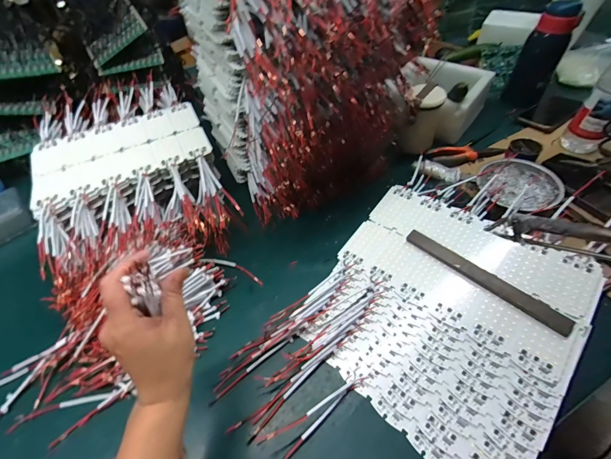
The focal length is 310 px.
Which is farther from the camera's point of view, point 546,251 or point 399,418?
point 546,251

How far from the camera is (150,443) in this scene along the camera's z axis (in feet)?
0.841

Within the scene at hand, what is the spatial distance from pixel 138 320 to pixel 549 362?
440mm

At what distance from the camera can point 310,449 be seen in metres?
0.369

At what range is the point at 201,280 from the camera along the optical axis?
18.94 inches

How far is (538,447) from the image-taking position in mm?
335

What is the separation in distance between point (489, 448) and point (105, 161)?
2.267 ft

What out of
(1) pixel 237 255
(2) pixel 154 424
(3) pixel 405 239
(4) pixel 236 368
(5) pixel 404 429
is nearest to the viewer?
(2) pixel 154 424

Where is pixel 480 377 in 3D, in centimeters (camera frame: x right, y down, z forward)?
(20.7, 17.6, 37.8)

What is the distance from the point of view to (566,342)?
1.223 ft

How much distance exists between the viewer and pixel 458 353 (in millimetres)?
396

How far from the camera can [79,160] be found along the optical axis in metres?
0.551

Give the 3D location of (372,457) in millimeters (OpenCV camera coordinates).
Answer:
(75, 259, 362)

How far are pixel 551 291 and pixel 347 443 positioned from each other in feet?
1.060

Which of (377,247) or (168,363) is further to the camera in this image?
(377,247)

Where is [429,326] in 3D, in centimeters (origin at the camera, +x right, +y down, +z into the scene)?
(16.4, 12.8, 41.9)

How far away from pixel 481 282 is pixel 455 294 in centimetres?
3.8

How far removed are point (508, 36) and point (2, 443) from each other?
4.589 feet

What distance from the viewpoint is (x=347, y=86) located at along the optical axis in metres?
0.428

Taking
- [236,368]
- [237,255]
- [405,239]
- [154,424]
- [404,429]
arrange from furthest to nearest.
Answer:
[237,255] → [405,239] → [236,368] → [404,429] → [154,424]

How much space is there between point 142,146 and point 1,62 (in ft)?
1.244

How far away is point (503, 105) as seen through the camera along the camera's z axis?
2.479 ft

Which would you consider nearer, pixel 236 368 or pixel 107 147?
pixel 236 368
